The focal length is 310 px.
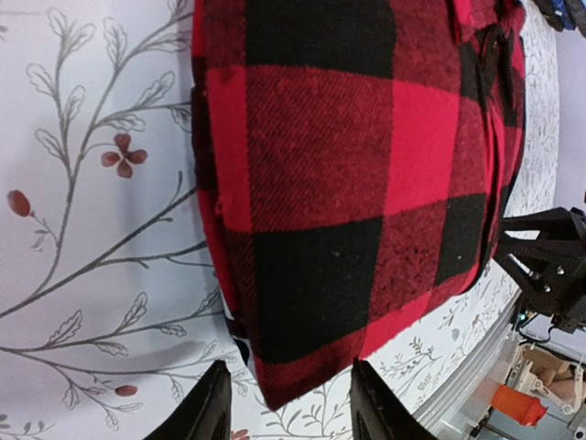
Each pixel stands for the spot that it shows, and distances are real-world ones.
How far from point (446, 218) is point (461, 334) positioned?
9.08 inches

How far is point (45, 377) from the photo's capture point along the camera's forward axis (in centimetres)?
7.0

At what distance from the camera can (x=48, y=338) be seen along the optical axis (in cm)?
7.0

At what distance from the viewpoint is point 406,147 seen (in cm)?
8.9

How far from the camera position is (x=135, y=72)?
0.240 feet

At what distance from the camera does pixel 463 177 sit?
0.11 metres

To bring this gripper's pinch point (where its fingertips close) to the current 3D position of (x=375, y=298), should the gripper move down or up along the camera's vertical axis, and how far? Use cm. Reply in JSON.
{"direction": "up", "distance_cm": 2.5}

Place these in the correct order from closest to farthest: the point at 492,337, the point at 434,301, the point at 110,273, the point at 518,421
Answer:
the point at 110,273
the point at 434,301
the point at 492,337
the point at 518,421

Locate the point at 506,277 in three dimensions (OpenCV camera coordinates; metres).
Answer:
(0.287, 0.082, 0.340)

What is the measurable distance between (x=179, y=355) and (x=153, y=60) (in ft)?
0.32

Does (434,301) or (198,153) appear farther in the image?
(434,301)

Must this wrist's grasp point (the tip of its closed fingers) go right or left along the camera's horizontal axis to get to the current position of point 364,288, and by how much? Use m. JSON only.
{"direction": "right", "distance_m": 0.023}

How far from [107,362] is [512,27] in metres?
0.25

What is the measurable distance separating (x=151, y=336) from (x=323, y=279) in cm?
6.0

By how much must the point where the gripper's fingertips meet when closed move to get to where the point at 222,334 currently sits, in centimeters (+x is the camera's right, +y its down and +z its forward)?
(-2.5, -0.8, 1.3)

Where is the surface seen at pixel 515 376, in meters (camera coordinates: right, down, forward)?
(0.987, 0.704, 0.998)

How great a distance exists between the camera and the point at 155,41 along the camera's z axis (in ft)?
0.24

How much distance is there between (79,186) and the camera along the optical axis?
7.1 cm

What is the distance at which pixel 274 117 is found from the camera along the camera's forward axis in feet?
0.22

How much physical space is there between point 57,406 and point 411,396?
0.26m

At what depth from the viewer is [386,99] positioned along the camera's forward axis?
0.08 meters

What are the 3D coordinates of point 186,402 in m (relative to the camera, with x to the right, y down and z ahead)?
(-0.026, 0.047, 0.066)

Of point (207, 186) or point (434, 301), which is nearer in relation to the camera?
point (207, 186)

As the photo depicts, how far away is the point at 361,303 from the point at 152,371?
7.6 cm

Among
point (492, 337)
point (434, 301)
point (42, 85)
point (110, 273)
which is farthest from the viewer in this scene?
point (492, 337)

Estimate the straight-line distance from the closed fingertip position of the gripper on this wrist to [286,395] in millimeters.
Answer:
8
